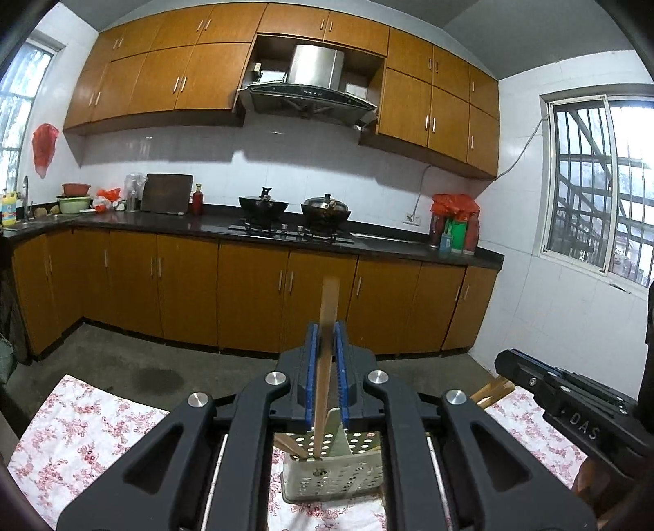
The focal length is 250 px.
What depth would a depth sensor at the camera report for the wooden utensil handle near (327, 327) in metres? Roughly is fine.
0.1 metres from the camera.
i need the depth for the perforated caddy near (333, 474)
Measure in metres. Roughly is fine.
That's 0.2 metres.
Which one's nearer, pixel (216, 348) or pixel (481, 332)?
Pixel (216, 348) sits closer.
how far away is pixel (126, 148) from the camera in this shot
Measure in metres. Roughly is fine.
Roughly 1.4 metres.
Which one is closer to the lens, pixel (364, 263) or pixel (375, 195), in this image?
Pixel (364, 263) is closer to the camera.
i need the depth for pixel (180, 201)
Measure in metres. Roughly is fine.
About 1.6 metres from the camera.
What's the range from the camera to pixel (488, 158) in metres? Roughly is fine.
1.6 metres, roughly.
